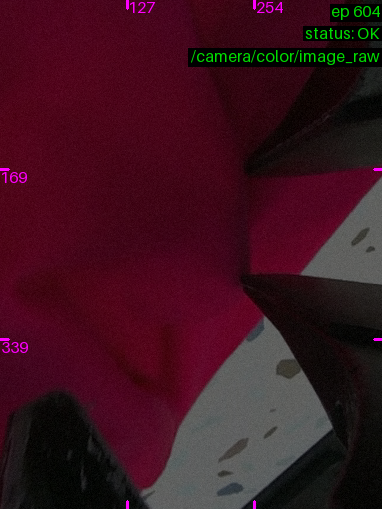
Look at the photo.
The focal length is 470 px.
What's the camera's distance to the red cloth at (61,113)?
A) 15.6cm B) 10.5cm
B)
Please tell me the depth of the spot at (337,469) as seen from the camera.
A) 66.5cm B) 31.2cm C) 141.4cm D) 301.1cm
B)
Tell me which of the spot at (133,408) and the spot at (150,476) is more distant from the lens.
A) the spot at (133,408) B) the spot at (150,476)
B)
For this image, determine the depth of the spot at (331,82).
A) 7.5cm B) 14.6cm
A)
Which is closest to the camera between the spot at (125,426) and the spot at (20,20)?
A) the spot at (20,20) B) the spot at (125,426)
A)
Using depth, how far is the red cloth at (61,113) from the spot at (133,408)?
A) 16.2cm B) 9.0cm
B)
